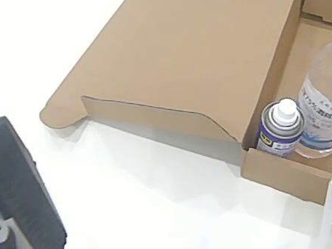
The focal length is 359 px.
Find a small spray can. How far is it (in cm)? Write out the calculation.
Position in the image: (280, 132)
Edge pixels: (260, 119), (301, 133)
Size in pixels = sqrt((301 - 260)**2 + (133 - 119)**2) = 43 px
Actual size ~ 4.1 cm
Distance from the camera = focal length * actual size / size in pixels = 359 * 4.1 / 43 = 34.2 cm
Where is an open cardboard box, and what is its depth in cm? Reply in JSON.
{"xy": [176, 40], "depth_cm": 49.6}
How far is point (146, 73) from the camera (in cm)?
46.5
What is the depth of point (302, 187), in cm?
38.5
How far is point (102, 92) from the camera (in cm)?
46.2
